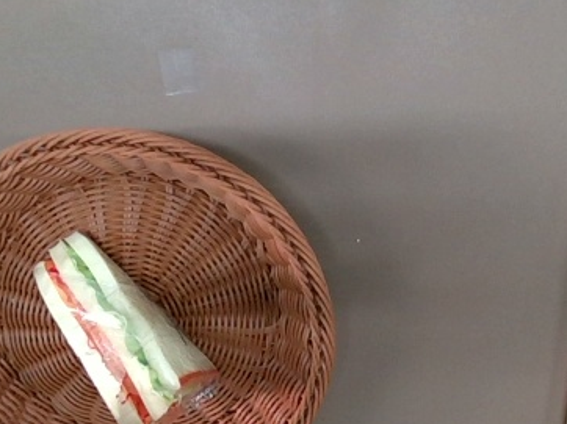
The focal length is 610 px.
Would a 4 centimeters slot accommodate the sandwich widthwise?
no
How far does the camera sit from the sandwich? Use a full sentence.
The photo places the sandwich at a depth of 38.2 centimeters.
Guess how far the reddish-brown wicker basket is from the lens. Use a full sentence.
The reddish-brown wicker basket lies at roughly 44.5 centimeters from the camera.
